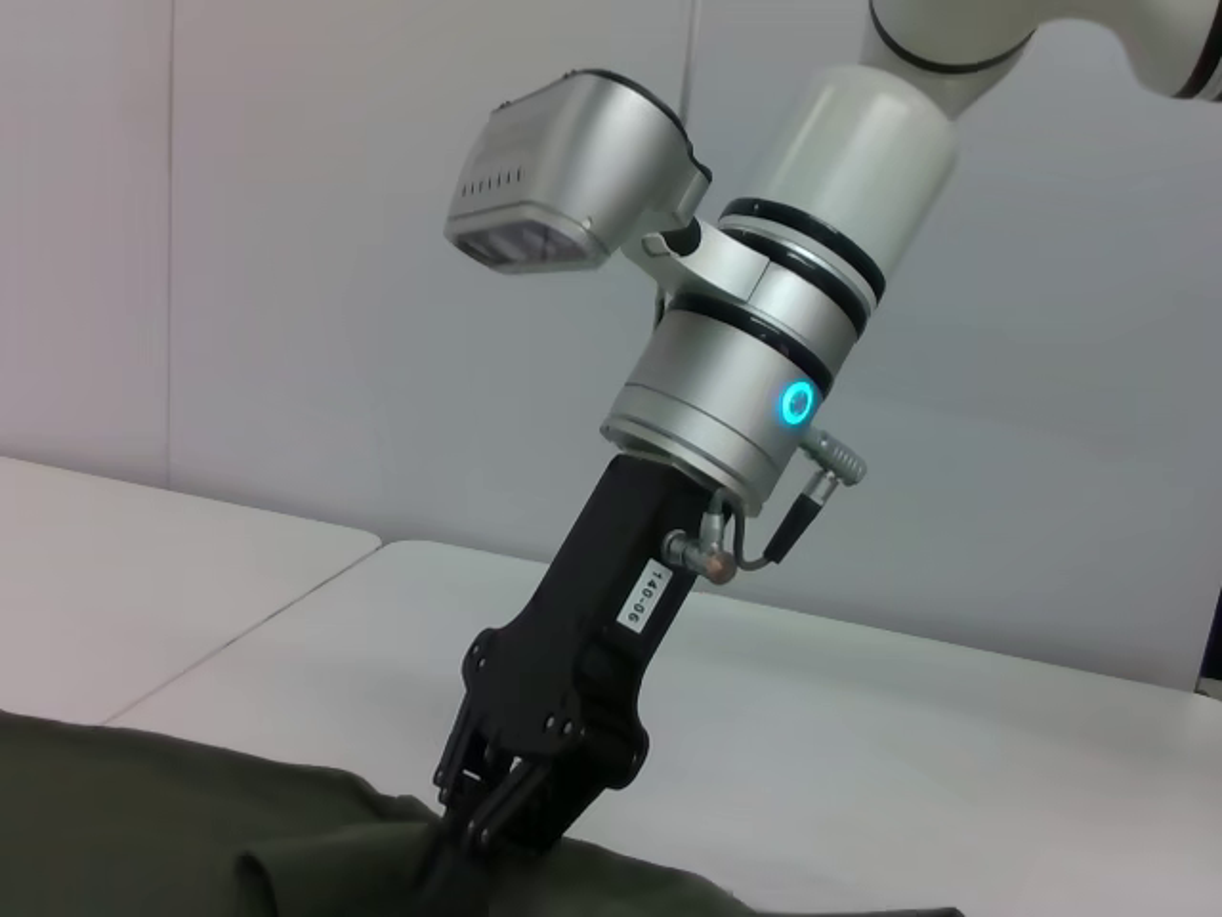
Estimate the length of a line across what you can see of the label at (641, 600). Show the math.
Physical span ≈ 2.4 cm
Opposite edges: (628, 626), (661, 566)
Span in the image = √((661 - 628)² + (626 - 566)²) = 68 px
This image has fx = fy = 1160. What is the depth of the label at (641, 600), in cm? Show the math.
Depth = focal length · physical span / span in the image = 1160 · 2.4 / 68 = 40.9 cm
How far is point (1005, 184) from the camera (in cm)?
74.7
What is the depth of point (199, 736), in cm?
57.4
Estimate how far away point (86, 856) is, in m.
0.471
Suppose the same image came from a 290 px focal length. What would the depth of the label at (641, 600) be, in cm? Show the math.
Depth = focal length · physical span / span in the image = 290 · 2.4 / 68 = 10.2 cm
